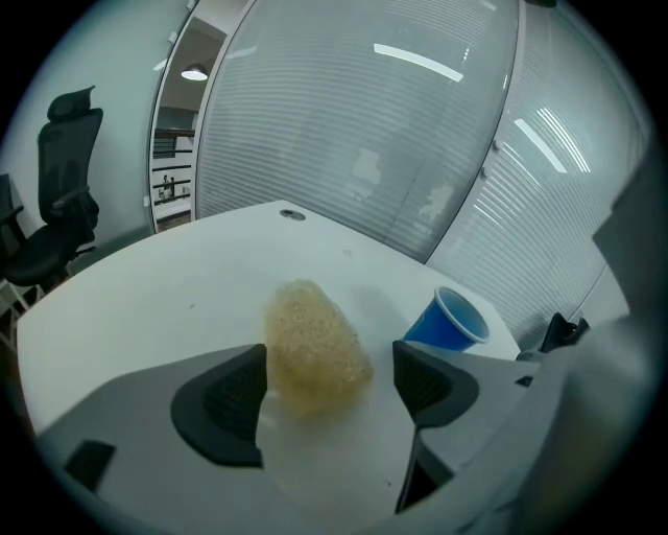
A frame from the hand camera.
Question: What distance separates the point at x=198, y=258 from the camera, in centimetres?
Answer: 16.3

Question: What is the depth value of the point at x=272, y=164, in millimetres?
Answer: 466

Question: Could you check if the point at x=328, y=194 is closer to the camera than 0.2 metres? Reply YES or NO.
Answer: NO

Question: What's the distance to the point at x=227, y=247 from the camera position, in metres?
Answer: 0.200

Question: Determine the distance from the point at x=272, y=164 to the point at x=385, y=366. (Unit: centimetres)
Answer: 60.8

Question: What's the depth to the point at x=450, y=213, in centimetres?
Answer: 38.6

